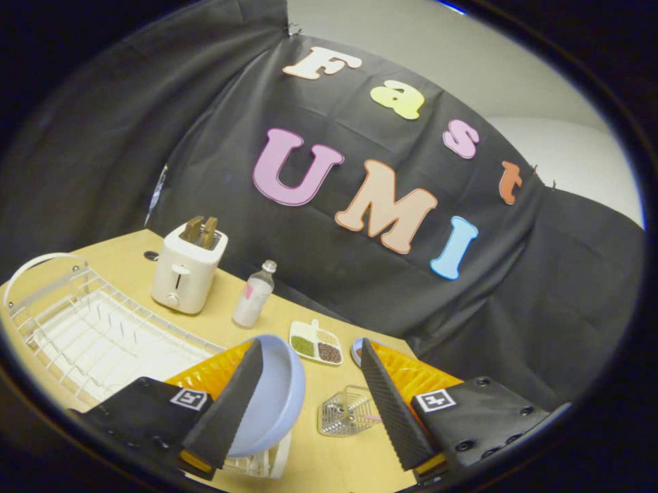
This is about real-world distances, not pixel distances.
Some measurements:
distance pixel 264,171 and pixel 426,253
about 81 cm
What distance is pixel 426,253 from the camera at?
about 95 cm
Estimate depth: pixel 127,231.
about 76 cm
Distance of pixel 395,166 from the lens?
about 89 cm
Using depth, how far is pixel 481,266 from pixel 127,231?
about 178 cm
